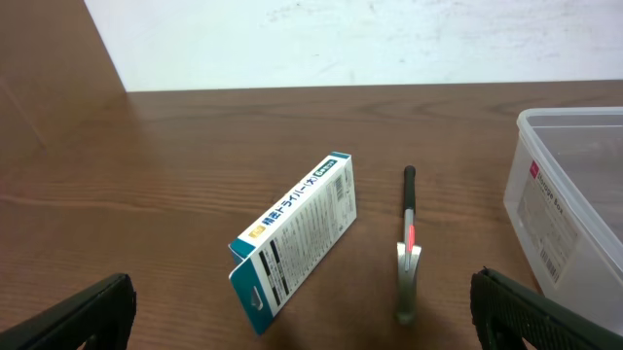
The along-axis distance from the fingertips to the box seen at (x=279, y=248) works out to 11.2 cm.
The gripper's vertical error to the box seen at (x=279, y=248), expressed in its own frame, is 7.7 cm down.
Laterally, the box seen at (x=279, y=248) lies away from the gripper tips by 2.4 cm left.
